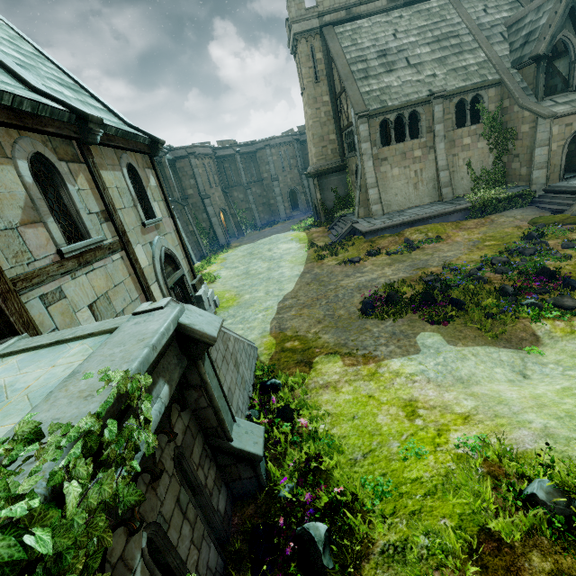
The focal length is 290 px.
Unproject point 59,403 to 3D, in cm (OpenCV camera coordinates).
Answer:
(-202, 103, 255)

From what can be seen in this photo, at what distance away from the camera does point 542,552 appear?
324 cm

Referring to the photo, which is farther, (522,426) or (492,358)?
(492,358)

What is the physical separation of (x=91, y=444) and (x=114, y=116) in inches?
475

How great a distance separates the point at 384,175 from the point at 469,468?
19.5 meters

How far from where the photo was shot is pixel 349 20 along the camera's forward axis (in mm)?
21719

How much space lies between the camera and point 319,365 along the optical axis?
27.4 feet

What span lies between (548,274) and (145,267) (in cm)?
1304

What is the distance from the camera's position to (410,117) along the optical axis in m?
24.0

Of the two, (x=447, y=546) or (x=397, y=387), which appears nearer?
(x=447, y=546)

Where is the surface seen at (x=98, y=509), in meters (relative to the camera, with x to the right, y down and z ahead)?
(-1.32, 1.54, 2.00)

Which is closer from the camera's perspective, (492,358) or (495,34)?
(492,358)

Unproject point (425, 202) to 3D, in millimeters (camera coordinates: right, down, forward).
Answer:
(9807, -6077, 20578)

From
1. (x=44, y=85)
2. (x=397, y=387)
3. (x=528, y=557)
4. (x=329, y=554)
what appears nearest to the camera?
(x=528, y=557)

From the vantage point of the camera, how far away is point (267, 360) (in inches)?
362

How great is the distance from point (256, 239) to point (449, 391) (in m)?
25.9

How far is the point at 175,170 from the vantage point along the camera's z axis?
92.9ft

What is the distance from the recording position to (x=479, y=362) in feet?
23.7

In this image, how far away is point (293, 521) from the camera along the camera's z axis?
4.77 m

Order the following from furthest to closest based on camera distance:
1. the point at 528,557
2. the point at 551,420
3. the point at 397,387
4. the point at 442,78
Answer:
the point at 442,78 > the point at 397,387 > the point at 551,420 > the point at 528,557

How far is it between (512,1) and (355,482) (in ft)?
105

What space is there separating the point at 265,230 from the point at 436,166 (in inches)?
775

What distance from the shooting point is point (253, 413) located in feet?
22.2
